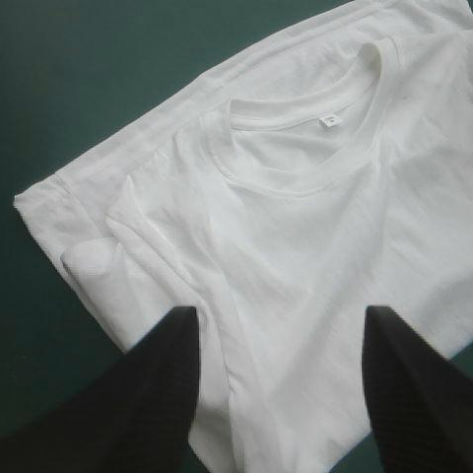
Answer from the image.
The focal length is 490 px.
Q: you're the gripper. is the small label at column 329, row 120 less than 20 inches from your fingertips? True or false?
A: True.
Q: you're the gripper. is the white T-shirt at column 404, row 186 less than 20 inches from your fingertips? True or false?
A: True.
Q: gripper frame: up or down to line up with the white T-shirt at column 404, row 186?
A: Down.
